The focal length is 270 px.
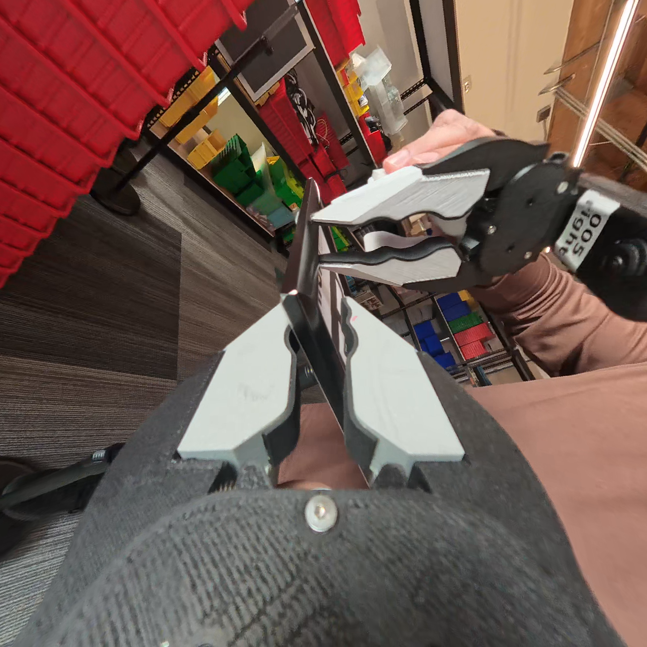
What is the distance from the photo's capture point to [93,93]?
0.467 m

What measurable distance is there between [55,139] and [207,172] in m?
1.693

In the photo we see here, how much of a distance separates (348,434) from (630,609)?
0.292 metres

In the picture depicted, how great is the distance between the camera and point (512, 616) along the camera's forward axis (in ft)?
0.128

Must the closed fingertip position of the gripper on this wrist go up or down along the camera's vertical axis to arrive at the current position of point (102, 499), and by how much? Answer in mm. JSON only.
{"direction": "down", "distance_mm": 51}

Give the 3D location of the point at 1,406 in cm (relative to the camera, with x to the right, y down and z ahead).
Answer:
(-87.7, 22.6, 73.9)

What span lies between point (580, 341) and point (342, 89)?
1.942 metres

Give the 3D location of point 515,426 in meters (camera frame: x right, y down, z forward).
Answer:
(0.213, 0.115, 0.301)

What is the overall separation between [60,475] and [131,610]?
0.679 meters

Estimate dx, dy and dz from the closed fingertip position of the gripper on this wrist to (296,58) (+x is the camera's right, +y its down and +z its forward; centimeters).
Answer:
(-10.5, -100.9, 89.8)

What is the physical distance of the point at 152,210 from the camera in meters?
1.505

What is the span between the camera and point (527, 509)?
5.4 cm

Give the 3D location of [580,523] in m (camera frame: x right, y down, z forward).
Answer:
(0.260, 0.203, 0.275)

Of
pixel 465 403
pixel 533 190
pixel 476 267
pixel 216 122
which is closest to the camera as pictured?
pixel 465 403

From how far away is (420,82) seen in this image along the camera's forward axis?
2196mm

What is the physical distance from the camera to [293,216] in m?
2.379

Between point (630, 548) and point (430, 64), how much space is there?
9.633ft

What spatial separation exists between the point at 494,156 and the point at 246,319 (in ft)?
5.882

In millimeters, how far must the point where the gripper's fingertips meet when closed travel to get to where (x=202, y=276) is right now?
1672

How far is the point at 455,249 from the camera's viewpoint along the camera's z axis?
178 millimetres

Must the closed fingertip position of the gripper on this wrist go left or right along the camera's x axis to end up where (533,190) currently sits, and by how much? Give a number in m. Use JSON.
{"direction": "right", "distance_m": 0.123}

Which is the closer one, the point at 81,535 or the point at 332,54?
the point at 81,535

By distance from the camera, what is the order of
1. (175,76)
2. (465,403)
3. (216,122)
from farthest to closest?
(216,122)
(175,76)
(465,403)

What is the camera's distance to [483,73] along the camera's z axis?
2.348 metres

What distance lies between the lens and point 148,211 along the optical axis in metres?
1.476

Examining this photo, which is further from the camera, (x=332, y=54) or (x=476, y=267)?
(x=332, y=54)

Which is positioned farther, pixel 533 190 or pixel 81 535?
pixel 533 190
